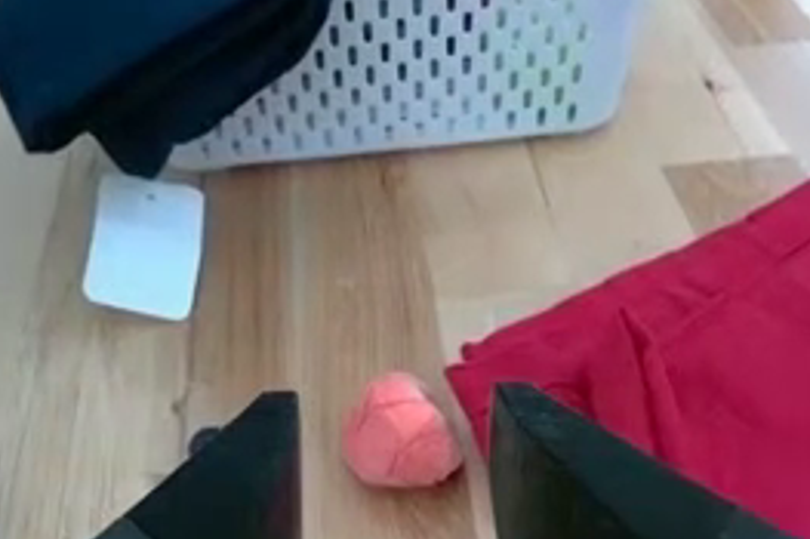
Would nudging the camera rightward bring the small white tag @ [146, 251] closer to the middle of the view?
no

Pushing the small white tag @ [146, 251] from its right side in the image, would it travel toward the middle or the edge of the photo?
the edge

